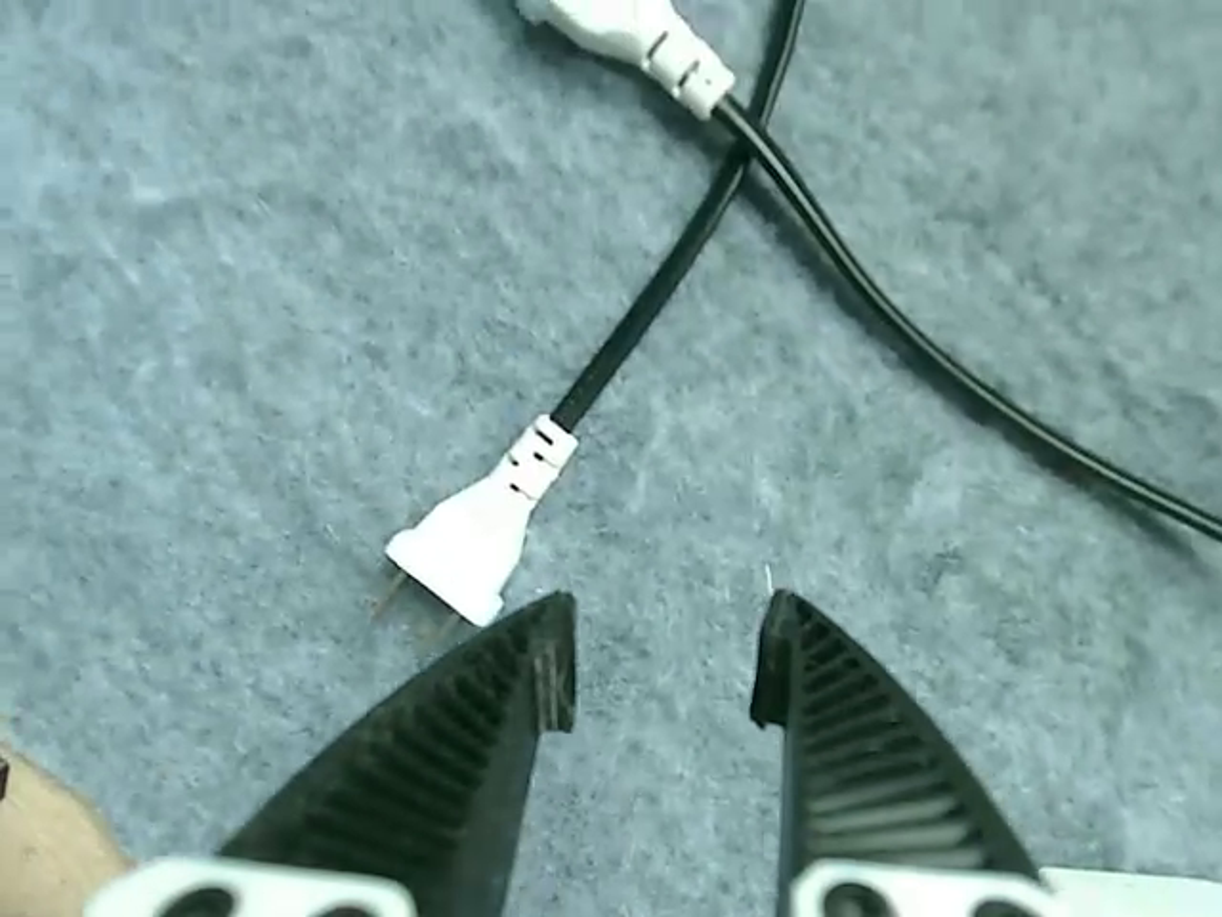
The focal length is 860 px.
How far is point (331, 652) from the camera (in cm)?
17.4
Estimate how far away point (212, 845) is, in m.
0.180
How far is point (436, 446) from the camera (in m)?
0.169
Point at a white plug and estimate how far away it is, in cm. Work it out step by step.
Location: (464, 549)
Endpoints: (433, 592), (558, 428)
Size in the image = √((558 - 433)² + (592 - 428)²) = 206 px
Physical size ≈ 3.8 cm
Distance = focal length · physical size / size in the image = 860 · 3.8 / 206 = 15.9 cm
